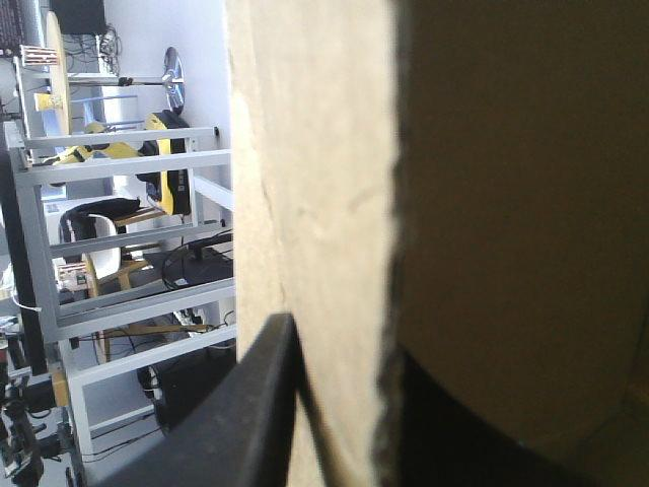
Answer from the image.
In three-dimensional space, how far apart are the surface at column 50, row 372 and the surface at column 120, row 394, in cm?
96.1

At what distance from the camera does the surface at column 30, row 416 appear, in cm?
245.5

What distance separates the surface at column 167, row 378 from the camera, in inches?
102.8

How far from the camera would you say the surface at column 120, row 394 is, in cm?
321.9

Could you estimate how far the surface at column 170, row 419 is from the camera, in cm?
264.4

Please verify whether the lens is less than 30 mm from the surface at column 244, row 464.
no

